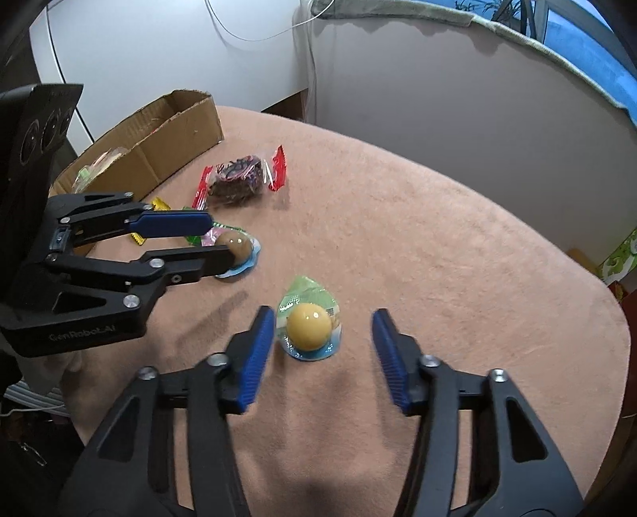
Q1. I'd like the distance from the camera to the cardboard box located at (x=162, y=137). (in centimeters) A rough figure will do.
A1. 20 cm

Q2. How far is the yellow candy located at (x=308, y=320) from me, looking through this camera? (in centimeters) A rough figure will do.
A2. 13 cm

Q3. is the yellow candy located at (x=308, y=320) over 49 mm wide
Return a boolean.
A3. false

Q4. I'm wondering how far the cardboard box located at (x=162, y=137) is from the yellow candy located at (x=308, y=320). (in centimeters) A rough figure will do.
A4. 24 cm

